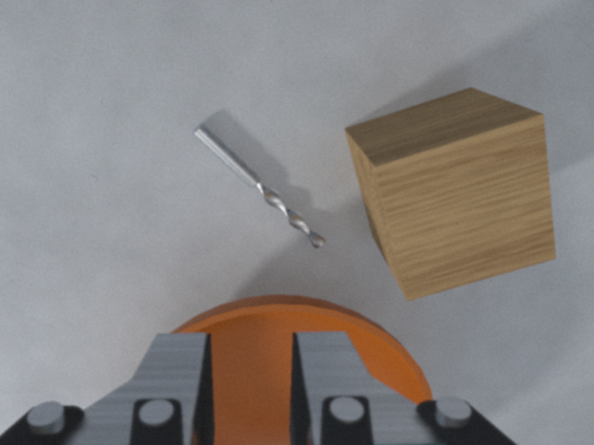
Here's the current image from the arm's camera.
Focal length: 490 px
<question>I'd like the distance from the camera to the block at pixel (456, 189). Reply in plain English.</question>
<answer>The depth is 15.4cm.</answer>
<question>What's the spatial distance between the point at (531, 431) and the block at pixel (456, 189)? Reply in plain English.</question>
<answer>Close to 18.6cm.</answer>
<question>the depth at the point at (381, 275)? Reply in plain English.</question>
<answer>I'd estimate 22.3cm.</answer>
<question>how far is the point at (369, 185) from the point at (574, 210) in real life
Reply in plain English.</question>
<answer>Around 10.5cm.</answer>
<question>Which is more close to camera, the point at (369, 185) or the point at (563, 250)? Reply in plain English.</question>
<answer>It's the point at (369, 185).</answer>
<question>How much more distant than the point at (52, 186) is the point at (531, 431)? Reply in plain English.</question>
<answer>by 8.0cm</answer>
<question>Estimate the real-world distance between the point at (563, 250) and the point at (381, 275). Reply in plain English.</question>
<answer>~8.1cm</answer>
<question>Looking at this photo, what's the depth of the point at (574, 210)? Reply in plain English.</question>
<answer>Looks like 21.9cm.</answer>
